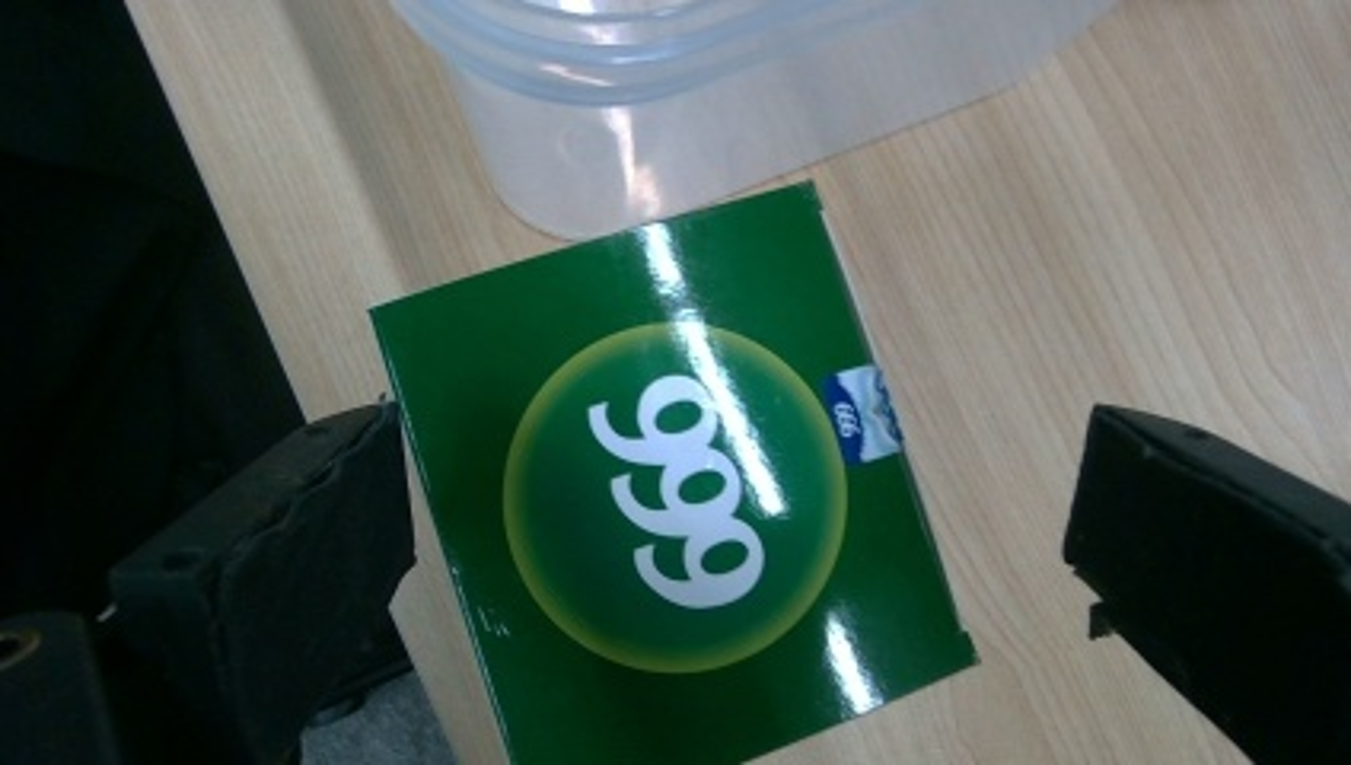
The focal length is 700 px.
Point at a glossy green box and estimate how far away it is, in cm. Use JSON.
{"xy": [654, 435], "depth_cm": 11.0}
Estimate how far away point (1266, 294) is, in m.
0.21
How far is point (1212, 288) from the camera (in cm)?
21.2
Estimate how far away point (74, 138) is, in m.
0.20
